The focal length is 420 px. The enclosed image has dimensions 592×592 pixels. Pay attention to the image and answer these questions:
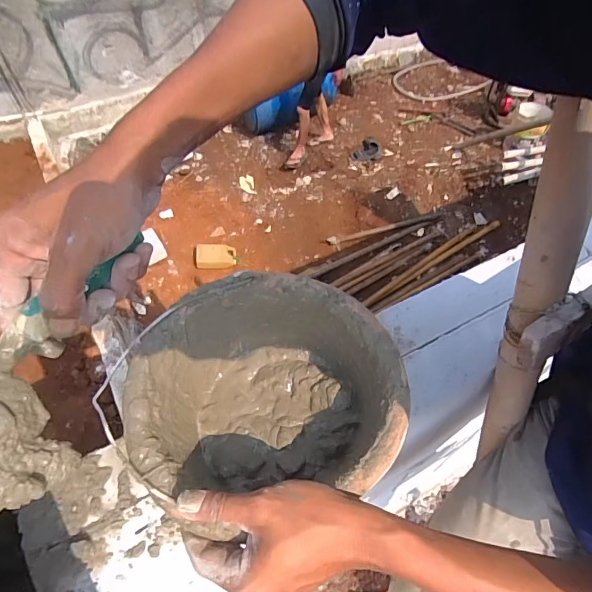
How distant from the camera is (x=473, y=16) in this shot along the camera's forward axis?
0.882 ft

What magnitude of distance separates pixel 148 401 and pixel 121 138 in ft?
0.755

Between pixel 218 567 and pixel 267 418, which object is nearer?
pixel 218 567

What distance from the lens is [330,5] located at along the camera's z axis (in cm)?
30.2

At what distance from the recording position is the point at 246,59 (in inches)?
11.57

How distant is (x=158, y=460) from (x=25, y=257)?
193 mm

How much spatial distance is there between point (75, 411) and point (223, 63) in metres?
2.217

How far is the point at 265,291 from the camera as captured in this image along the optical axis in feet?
1.479

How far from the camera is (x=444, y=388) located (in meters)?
0.563

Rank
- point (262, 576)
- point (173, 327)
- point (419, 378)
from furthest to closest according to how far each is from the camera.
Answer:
1. point (419, 378)
2. point (173, 327)
3. point (262, 576)

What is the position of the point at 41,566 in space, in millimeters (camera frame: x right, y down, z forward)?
(-264, 280, 435)

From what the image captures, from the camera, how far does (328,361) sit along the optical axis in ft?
1.603

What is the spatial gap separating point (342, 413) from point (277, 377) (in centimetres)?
8.9

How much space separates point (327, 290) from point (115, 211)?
23.9cm

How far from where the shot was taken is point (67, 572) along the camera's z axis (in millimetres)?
435

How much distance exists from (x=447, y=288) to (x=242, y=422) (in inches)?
14.98

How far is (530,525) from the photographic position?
0.540 meters

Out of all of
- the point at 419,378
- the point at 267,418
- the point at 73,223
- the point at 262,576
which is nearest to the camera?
the point at 73,223

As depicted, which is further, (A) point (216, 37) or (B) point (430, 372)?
(B) point (430, 372)

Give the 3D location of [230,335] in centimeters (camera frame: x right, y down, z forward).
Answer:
(-7.6, 4.5, 48.2)

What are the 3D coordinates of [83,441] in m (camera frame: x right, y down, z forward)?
(-1.058, 0.722, 2.087)

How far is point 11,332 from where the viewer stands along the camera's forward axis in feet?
0.845
